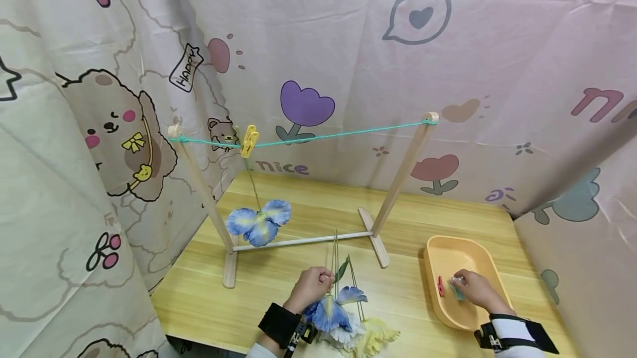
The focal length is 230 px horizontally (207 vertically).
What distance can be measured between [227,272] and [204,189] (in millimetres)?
289

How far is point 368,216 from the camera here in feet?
2.43

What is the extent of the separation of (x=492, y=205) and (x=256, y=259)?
82.4cm

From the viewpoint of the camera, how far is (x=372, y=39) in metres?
0.45

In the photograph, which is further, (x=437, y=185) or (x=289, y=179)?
(x=289, y=179)

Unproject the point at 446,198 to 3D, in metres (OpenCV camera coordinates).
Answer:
(0.478, 0.075, 0.826)

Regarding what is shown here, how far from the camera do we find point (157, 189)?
53.0 cm

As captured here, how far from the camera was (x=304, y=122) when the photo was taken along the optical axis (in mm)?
633

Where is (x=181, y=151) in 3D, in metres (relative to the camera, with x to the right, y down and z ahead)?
(-0.203, -0.047, 0.345)

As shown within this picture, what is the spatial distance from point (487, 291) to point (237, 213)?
0.55 metres

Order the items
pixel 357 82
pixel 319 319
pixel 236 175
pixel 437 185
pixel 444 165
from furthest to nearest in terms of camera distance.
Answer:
pixel 236 175 → pixel 437 185 → pixel 444 165 → pixel 357 82 → pixel 319 319

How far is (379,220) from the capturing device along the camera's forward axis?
632mm

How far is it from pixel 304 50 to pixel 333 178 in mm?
492

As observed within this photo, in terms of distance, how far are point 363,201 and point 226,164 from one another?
0.52m

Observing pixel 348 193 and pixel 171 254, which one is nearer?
pixel 171 254

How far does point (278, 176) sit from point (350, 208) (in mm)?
313

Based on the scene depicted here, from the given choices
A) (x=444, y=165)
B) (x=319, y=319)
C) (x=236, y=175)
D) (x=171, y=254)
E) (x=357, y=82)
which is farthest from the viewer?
(x=236, y=175)

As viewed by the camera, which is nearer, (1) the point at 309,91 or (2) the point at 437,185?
(1) the point at 309,91

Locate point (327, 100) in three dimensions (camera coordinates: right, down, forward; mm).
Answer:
(31, -222, 573)

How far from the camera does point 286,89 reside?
56.6 centimetres

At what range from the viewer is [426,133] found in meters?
0.39

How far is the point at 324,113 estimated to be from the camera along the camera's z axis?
0.60 metres

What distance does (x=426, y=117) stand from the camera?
0.39 metres
